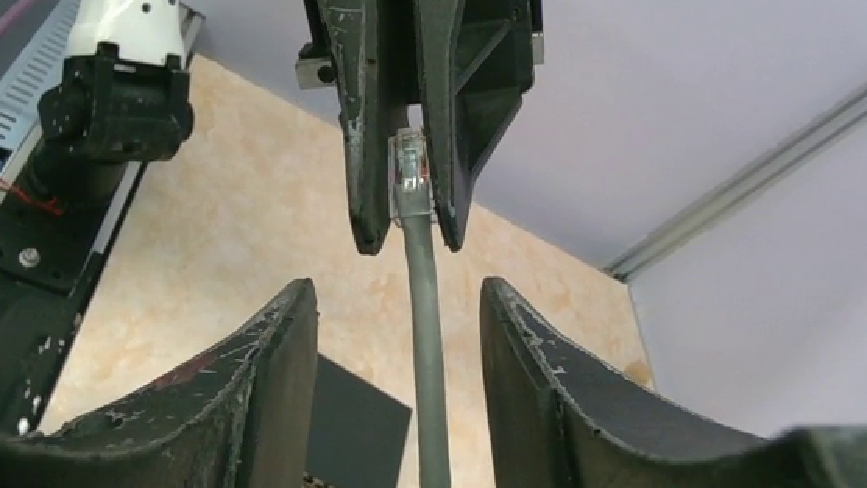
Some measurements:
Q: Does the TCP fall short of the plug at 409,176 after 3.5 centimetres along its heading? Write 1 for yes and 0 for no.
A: 0
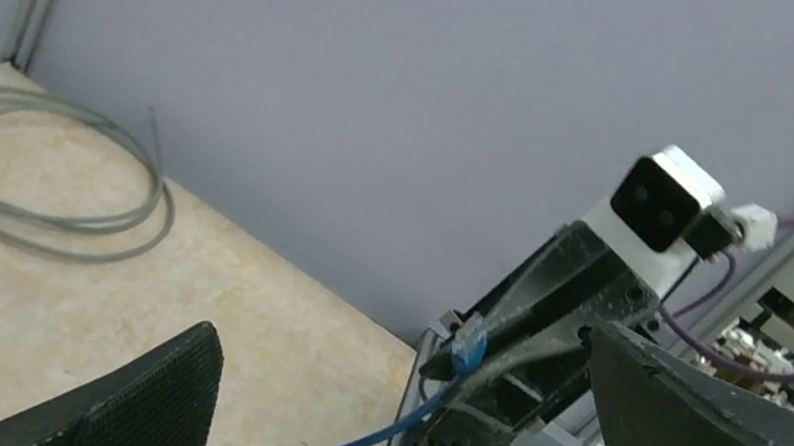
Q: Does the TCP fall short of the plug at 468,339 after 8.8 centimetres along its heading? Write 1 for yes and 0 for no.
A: 0
